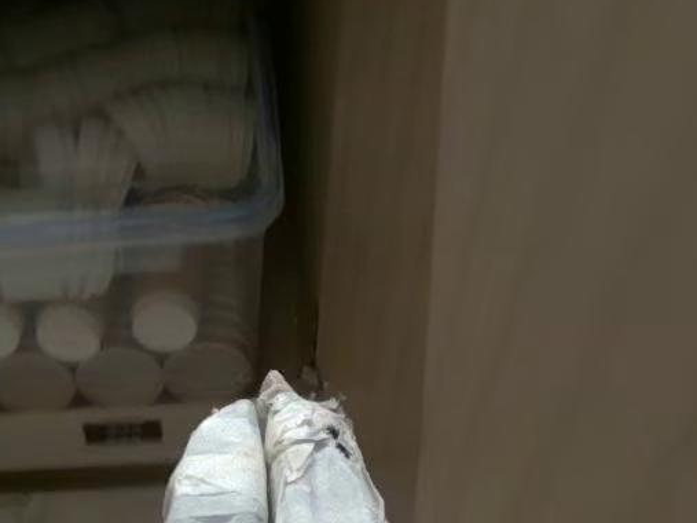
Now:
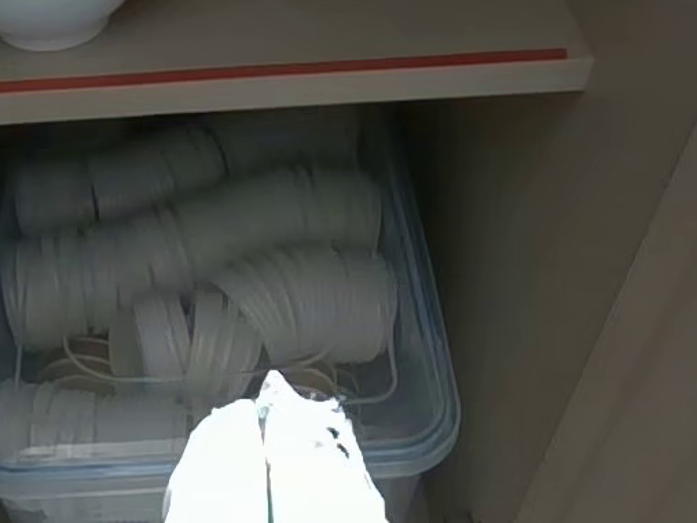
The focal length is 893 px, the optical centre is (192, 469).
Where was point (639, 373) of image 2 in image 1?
[355, 82]
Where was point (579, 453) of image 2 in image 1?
[341, 176]
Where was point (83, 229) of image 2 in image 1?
out of view
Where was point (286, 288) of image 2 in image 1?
[158, 112]
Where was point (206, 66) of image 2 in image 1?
out of view
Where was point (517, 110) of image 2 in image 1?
out of view
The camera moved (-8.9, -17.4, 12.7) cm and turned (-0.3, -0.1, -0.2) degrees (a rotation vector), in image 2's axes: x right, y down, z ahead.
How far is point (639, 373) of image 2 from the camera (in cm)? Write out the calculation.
In image 1: (355, 82)
Lens distortion: small
Corrected for the turn = (355, 82) rotated by (0.3, 0.1, 0.2) degrees = (358, 77)
Parallax in y = 77 − 373 = -296 px
Pixels from centre = 77 − 469 = -392 px
Depth = (focal length × move down − pixels from centre × move ahead) / parallax = (893 × (-17.4) − (-392) × 12.7) / (-296) = (-15538.2 − (-4978.4)) / (-296) = -10559.8 / (-296) = 35.7 cm
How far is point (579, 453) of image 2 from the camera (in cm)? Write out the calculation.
In image 1: (341, 176)
Lens distortion: small
Corrected for the turn = (341, 176) rotated by (0.3, 0.1, 0.2) degrees = (344, 171)
Parallax in y = 171 − 453 = -282 px
Pixels from centre = 171 − 469 = -298 px
Depth = (focal length × move down − pixels from centre × move ahead) / parallax = (893 × (-17.4) − (-298) × 12.7) / (-282) = (-15538.2 − (-3784.6)) / (-282) = -11753.6 / (-282) = 41.7 cm
